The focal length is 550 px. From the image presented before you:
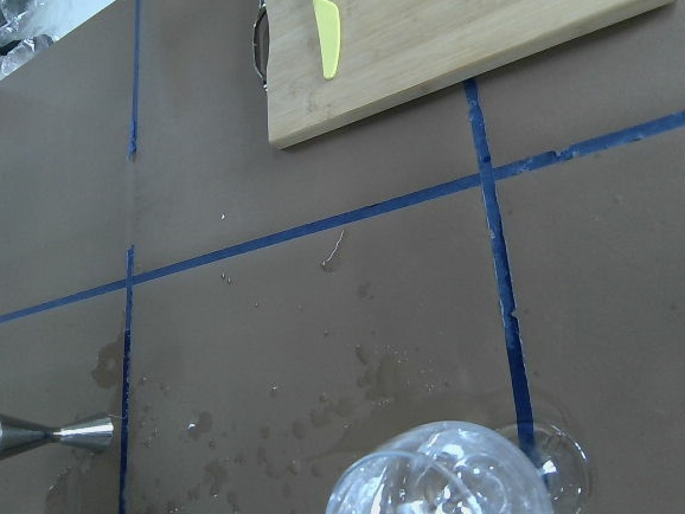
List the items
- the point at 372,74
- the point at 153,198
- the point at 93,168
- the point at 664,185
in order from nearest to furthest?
the point at 664,185 → the point at 372,74 → the point at 153,198 → the point at 93,168

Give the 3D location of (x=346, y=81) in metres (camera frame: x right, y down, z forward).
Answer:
(0.003, -0.152, 0.476)

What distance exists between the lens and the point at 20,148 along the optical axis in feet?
2.600

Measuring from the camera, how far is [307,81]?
0.499 m

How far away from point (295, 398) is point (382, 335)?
0.095 m

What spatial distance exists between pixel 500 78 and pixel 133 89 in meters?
0.459

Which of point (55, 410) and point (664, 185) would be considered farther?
point (55, 410)

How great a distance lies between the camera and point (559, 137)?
0.385 m

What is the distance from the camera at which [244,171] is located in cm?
54.1

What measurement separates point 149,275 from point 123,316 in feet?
0.184

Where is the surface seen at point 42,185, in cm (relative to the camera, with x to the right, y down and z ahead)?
(-40.8, -9.7, 74.0)

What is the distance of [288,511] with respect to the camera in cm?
43.5

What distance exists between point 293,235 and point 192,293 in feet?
0.428

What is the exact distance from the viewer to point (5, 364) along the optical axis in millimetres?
700

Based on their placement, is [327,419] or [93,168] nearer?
[327,419]

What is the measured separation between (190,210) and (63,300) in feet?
0.737

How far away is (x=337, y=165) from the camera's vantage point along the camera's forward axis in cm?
48.3

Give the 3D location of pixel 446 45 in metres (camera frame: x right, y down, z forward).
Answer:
(0.081, -0.165, 0.430)

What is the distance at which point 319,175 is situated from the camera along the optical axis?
491 mm

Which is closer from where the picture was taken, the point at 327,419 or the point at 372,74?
the point at 327,419

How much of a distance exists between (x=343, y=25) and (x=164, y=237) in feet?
0.926

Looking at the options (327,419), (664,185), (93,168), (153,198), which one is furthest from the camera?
(93,168)

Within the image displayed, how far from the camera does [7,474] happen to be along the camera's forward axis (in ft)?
2.121
